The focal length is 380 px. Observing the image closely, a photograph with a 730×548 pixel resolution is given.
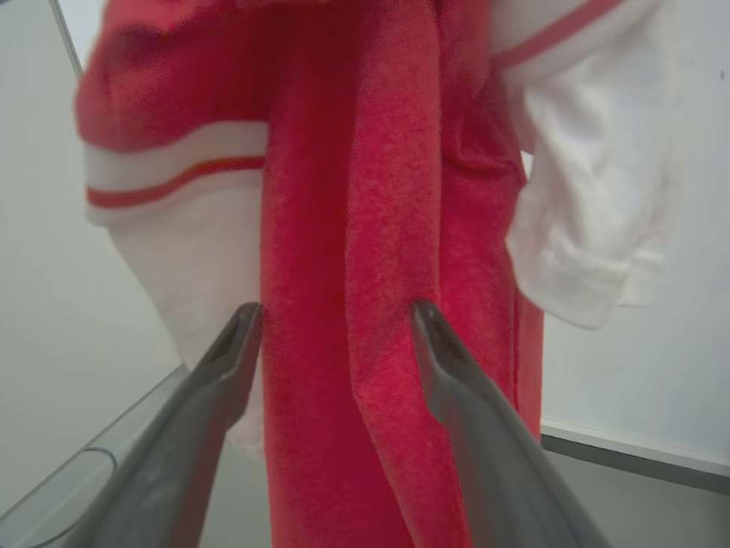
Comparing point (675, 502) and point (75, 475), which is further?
point (75, 475)

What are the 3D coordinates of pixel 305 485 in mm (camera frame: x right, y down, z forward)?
(-24, 84, 142)

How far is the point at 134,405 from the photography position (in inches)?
32.25

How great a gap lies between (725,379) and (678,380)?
51mm

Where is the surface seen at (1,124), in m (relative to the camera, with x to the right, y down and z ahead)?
(-0.584, -0.242, 0.579)

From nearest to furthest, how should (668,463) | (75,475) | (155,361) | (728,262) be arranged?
(728,262) → (668,463) → (75,475) → (155,361)

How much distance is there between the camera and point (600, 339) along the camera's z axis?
54.7 cm

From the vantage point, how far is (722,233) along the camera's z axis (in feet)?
1.44

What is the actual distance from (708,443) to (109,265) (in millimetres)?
1098

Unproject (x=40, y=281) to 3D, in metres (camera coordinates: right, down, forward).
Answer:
(-0.586, 0.013, 0.647)

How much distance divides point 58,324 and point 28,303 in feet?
0.22

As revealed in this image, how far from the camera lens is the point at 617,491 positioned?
569 millimetres

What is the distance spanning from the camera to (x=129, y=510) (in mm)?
59

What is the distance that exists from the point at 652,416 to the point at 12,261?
106.4cm

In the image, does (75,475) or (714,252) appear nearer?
(714,252)

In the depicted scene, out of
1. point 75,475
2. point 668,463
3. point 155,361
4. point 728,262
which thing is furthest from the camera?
point 155,361

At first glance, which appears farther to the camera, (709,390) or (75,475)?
(75,475)

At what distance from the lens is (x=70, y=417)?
701mm

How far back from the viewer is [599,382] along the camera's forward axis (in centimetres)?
57.5

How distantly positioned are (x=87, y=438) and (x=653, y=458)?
1048 mm

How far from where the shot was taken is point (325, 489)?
0.464 ft

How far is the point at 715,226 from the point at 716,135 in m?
0.10

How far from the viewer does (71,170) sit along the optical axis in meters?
0.68
